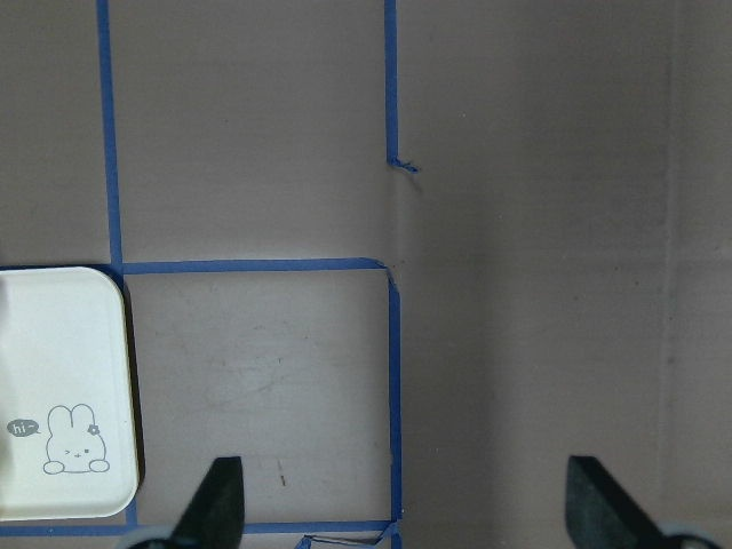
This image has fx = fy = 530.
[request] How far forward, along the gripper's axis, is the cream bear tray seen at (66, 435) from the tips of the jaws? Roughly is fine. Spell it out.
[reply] Three hundred two millimetres
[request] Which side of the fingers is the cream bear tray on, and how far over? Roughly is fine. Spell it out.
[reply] Left: two hundred eighty-three millimetres
